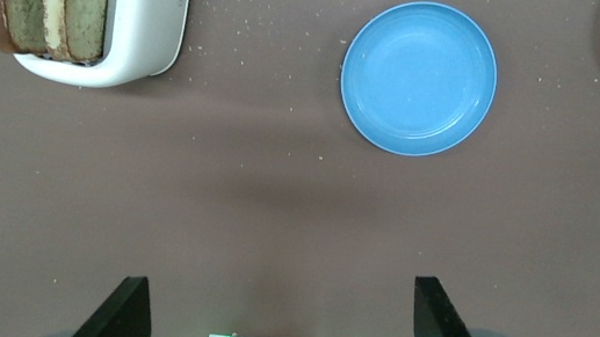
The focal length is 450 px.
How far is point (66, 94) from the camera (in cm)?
60.6
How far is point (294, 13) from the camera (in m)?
0.578
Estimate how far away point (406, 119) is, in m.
0.604
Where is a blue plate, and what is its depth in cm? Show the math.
Pixel: (419, 64)
Edges: (341, 79), (496, 79)
Apparent size = 496 - 341 = 155 px
Physical size ~ 19.9 cm
Depth = focal length * physical size / apparent size = 450 * 19.9 / 155 = 57.8 cm
